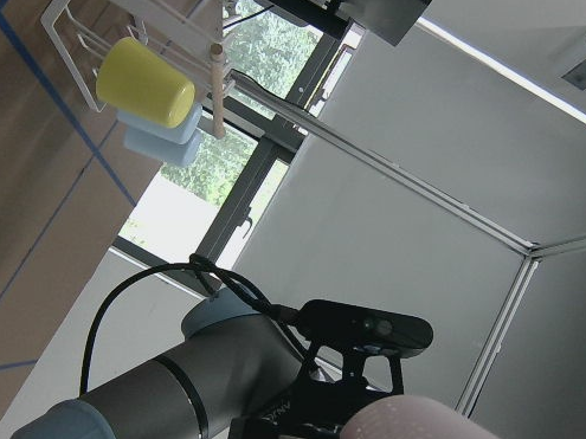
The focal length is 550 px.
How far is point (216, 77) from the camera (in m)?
0.617
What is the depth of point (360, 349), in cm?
38.5
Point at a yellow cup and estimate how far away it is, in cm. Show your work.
Location: (137, 82)
Edges: (132, 113), (160, 57)
Apparent span = sqrt((160 - 132)^2 + (113 - 57)^2) = 63 px
True span ≈ 6.7 cm
Depth = focal length * true span / apparent span = 550 * 6.7 / 63 = 58.5 cm
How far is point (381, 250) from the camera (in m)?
2.647
